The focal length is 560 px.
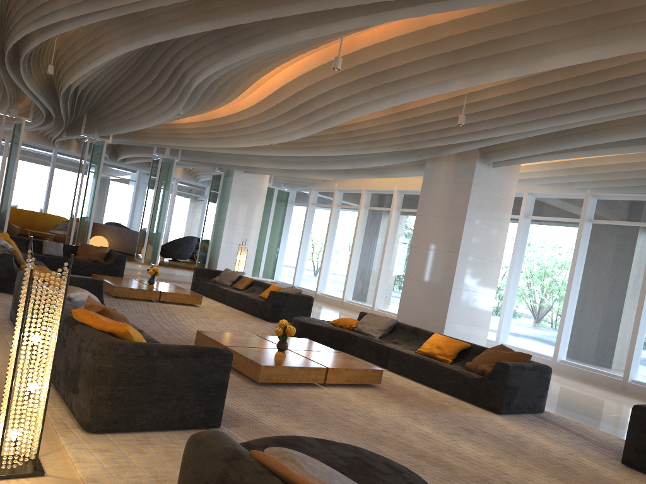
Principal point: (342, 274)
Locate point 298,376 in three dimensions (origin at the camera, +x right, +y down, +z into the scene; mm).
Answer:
(-449, 1038, 5673)

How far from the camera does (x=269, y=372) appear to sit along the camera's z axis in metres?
5.46

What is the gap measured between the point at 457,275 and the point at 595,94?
4342 mm

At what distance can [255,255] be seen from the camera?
18.8 metres

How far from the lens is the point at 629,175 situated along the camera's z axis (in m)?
9.64

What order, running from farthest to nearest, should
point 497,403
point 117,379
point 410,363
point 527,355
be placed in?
point 410,363
point 527,355
point 497,403
point 117,379

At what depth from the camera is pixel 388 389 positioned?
638 centimetres

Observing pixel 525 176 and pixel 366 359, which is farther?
pixel 525 176

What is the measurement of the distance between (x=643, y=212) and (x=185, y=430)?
365 inches

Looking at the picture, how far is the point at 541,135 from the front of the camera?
829 cm

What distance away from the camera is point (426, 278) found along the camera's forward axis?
10.4m

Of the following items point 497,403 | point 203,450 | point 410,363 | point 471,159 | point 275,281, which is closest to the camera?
point 203,450

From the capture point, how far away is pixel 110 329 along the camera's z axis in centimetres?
377

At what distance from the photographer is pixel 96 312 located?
436cm

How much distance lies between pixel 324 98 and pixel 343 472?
22.9 ft

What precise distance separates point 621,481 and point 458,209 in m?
6.16

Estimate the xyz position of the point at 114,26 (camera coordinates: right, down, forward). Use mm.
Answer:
(-2914, -3176, 7154)

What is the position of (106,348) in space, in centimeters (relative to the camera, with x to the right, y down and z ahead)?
(-146, 46, 347)

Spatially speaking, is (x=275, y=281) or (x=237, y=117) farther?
(x=275, y=281)

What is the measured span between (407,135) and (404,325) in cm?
343

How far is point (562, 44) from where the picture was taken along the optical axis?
16.6ft

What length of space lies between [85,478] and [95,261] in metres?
10.4

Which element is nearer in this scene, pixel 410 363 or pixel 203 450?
pixel 203 450
